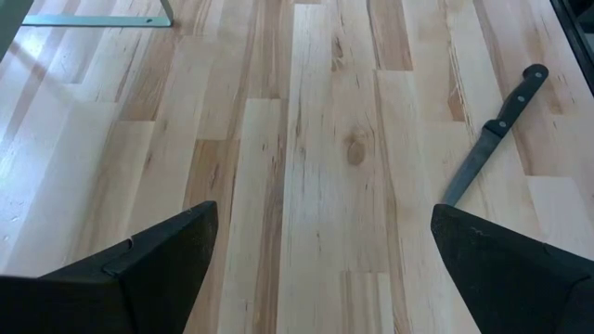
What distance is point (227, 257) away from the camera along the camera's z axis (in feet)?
0.805

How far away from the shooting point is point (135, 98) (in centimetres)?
31.1

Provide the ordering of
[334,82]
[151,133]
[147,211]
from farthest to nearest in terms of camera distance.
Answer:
[334,82], [151,133], [147,211]

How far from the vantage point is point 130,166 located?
27.9 cm

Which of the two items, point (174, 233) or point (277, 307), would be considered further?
point (277, 307)

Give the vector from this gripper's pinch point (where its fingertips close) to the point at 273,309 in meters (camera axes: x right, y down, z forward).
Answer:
(-0.030, 0.088, 0.120)

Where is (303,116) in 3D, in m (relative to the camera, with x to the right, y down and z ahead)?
(0.005, -0.054, 0.302)

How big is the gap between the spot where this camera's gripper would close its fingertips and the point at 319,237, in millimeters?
148

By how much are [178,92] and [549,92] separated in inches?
15.44

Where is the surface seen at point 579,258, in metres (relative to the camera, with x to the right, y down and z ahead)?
(0.064, 0.020, 0.068)

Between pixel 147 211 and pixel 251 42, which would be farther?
pixel 251 42

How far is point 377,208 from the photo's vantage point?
263 millimetres

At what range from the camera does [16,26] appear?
154 millimetres

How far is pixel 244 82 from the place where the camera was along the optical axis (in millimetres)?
320

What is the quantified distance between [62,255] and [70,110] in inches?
5.89

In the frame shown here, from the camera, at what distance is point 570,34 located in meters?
0.351

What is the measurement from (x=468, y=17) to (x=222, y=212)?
0.368 metres

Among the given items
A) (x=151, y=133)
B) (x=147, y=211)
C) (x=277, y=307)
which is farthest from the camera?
(x=151, y=133)

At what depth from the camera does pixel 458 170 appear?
0.276 meters

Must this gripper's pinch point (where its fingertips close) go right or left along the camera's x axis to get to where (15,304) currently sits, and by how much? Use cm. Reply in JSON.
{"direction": "left", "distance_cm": 4.7}

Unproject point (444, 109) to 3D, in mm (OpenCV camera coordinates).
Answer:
(148, -61, 305)

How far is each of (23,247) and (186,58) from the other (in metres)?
0.232

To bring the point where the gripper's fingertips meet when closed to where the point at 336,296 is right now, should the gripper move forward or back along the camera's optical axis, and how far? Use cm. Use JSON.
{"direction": "forward", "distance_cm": 12.4}

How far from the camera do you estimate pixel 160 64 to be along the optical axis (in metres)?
0.331

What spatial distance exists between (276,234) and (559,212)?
24.8 cm

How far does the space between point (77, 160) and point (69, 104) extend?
0.071m

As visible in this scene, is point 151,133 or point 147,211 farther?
point 151,133
